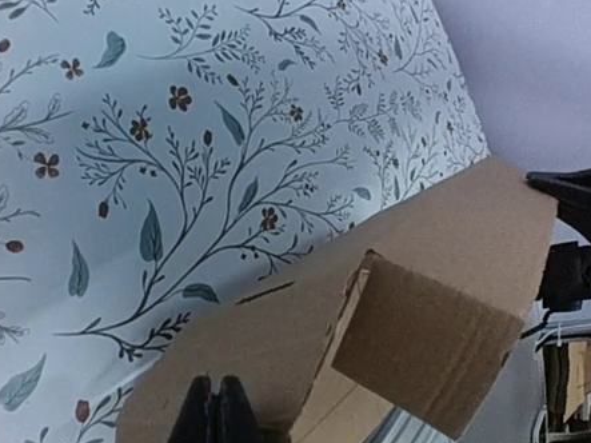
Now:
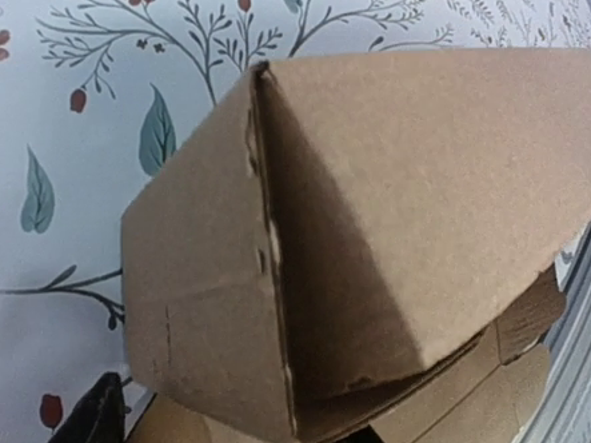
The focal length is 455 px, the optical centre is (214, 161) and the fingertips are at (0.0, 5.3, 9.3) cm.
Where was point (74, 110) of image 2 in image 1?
[101, 216]
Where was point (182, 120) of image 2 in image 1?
[166, 225]
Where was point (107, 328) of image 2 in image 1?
[118, 357]
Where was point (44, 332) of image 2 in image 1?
[80, 360]
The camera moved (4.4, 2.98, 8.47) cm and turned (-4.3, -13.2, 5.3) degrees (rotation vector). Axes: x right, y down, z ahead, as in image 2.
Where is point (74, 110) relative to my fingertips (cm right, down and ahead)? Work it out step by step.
Match in image 1: (101, 216)
Lens distortion: small
Corrected for the turn = (101, 216) rotated by (4.3, 13.2, -5.3) degrees = (212, 186)
Parallax in x = 212 - 74 = 138 px
Pixels from centre = 212 - 214 = -2 px
Depth = (focal length * move right - pixels from centre * move ahead) / parallax = (455 * 4.4 - (-2) * 8.47) / 138 = (2002 - (-16.94)) / 138 = 2018.94 / 138 = 14.6 cm
Right of the camera ~ -4.7 cm
Down from the camera ~ -1.7 cm
From the fingertips = (right, down, depth) - fingertips = (-4.7, -1.7, 14.6) - (0.0, 5.3, 9.3) = (-4.7, -7.0, 5.3) cm
Between the fingers? no
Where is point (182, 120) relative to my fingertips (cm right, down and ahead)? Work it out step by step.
Match in image 1: (166, 225)
Lens distortion: small
Corrected for the turn = (166, 225) rotated by (4.3, 13.2, -5.3) degrees = (276, 190)
Parallax in x = 276 - 182 = 94 px
Pixels from centre = 276 - 214 = 62 px
Depth = (focal length * move right - pixels from centre * move ahead) / parallax = (455 * 4.4 - 62 * 8.47) / 94 = (2002 - 525.14) / 94 = 1476.86 / 94 = 15.7 cm
Right of the camera = (x - centre x) * depth / focal length = (182 - 214) * 15.7 / 455 = -1.1 cm
Down from the camera = (y - centre y) * depth / focal length = (120 - 161) * 15.7 / 455 = -1.4 cm
From the fingertips = (right, down, depth) - fingertips = (-1.1, -1.4, 15.7) - (0.0, 5.3, 9.3) = (-1.1, -6.7, 6.4) cm
Between the fingers? no
